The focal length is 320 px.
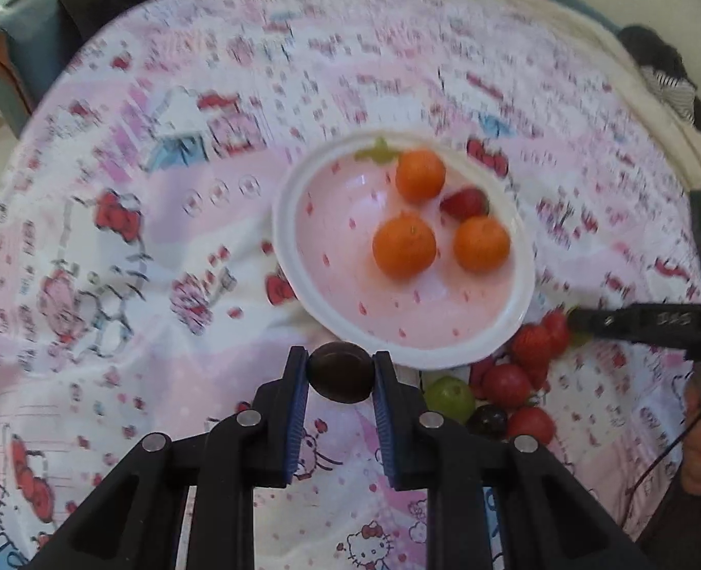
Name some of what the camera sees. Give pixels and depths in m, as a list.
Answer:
- dark grape (339, 372): 0.113 m
- plate (511, 332): 0.192 m

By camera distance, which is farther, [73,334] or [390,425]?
[73,334]

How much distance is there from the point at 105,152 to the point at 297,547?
318mm

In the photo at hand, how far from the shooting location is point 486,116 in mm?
302

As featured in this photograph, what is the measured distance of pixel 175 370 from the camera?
0.155m

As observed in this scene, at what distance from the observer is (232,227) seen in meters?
0.207

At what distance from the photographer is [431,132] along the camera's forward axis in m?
0.275

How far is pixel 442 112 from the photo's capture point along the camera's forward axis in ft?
0.932

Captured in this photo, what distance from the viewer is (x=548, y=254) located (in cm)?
24.2

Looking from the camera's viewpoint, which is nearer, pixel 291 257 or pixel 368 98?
pixel 291 257

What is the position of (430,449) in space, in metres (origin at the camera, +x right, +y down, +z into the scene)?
(0.020, 0.041, 0.070)

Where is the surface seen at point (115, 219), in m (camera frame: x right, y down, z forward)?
(-0.167, -0.046, 0.177)

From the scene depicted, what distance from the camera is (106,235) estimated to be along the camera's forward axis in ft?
0.566

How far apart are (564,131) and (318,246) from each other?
374 millimetres

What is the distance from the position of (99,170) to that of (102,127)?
62mm

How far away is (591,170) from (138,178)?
0.479 metres

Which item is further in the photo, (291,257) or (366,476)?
(291,257)

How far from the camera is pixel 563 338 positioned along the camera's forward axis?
0.200m
